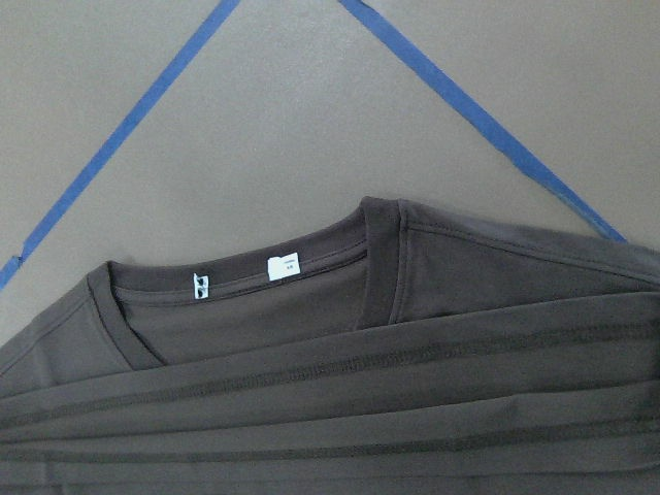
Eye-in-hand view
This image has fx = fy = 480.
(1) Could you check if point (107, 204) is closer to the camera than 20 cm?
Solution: no
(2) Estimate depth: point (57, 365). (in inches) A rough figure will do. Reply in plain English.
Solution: The camera sees point (57, 365) at a depth of 12 in.
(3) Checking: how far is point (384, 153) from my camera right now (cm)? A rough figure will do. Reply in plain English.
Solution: In this image, the depth of point (384, 153) is roughly 26 cm.
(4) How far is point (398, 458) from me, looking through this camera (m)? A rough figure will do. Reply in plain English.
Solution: Seen from the camera, point (398, 458) lies at a depth of 0.26 m.
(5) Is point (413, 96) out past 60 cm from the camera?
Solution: no
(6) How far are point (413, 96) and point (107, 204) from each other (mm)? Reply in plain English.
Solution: The straight-line distance between point (413, 96) and point (107, 204) is 200 mm.
